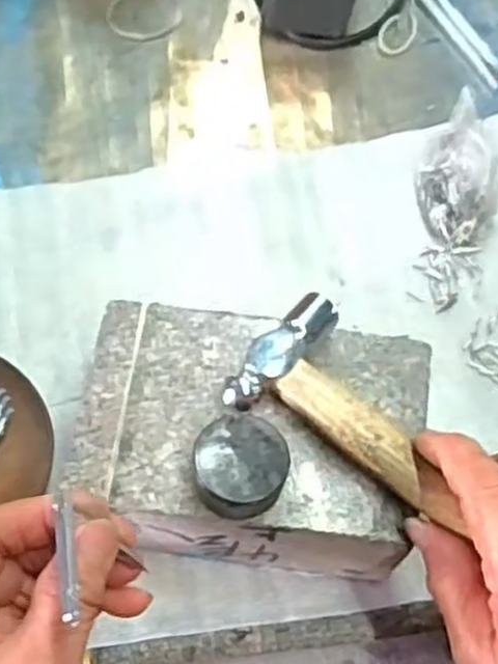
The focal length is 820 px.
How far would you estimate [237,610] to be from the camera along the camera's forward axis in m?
0.36

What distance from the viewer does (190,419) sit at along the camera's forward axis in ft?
1.14

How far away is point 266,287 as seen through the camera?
45.2 cm

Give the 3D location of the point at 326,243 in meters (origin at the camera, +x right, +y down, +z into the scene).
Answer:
(0.042, -0.047, 0.474)

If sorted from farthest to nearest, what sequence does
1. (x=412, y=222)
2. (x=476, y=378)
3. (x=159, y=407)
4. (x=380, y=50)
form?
(x=380, y=50) > (x=412, y=222) > (x=476, y=378) > (x=159, y=407)

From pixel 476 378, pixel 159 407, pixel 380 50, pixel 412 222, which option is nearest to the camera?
pixel 159 407

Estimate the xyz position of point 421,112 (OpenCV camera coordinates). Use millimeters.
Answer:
(103, -129, 539)

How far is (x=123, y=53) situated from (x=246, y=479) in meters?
0.33

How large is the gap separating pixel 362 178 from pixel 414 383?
17.1 centimetres

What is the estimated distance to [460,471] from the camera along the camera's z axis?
0.30 meters

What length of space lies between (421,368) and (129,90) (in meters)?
0.27

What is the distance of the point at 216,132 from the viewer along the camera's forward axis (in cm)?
50.3

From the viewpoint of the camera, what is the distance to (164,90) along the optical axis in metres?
0.52

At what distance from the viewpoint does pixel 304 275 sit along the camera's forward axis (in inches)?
18.19

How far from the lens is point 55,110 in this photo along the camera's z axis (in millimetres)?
512

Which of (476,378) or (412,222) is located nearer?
(476,378)

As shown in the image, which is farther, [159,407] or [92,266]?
[92,266]

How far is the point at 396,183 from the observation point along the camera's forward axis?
0.50m

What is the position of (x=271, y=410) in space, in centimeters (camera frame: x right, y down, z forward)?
(0.9, 3.5, 35.3)

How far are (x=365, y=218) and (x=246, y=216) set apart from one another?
69 mm

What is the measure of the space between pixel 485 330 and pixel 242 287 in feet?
0.43

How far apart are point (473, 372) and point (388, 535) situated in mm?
143

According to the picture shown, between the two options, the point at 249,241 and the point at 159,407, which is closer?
the point at 159,407
